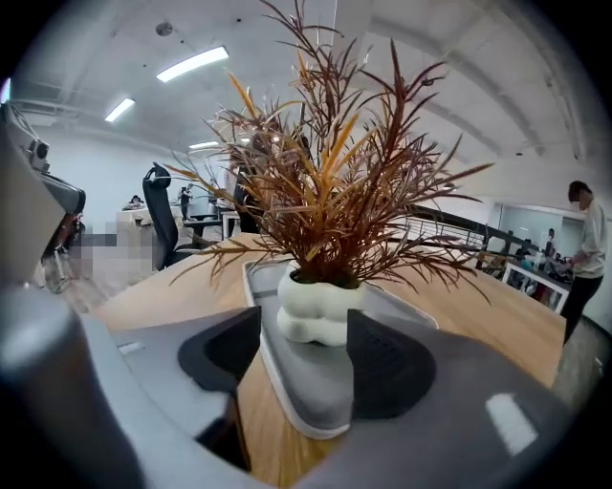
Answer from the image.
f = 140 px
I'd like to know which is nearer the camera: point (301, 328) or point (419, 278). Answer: point (301, 328)
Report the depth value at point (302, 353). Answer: ~14.5 centimetres
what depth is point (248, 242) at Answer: ~54.2 centimetres
